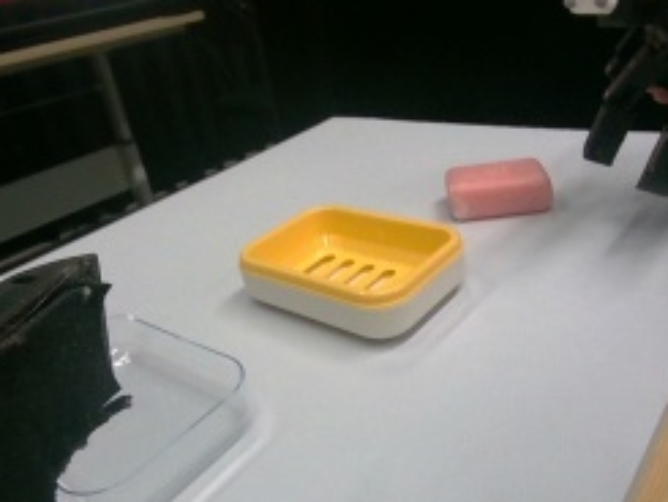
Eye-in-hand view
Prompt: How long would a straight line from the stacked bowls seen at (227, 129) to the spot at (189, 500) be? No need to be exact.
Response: This photo doesn't show any stacked bowls.

